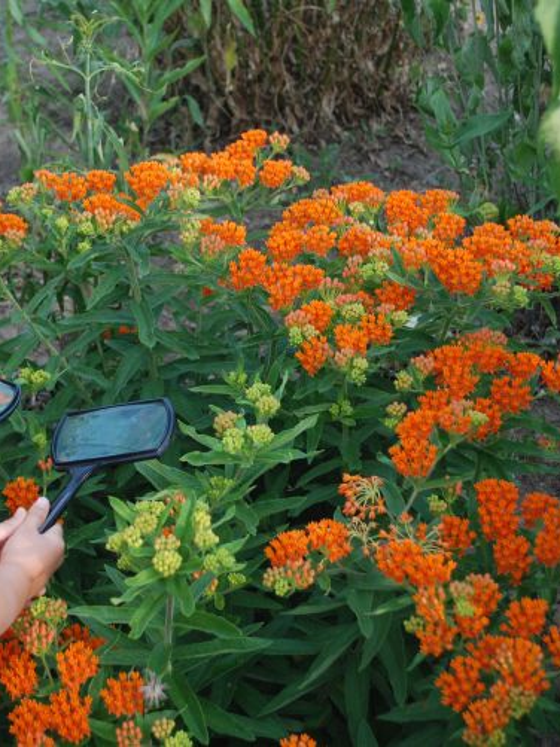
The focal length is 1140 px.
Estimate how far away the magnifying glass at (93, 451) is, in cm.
196.4
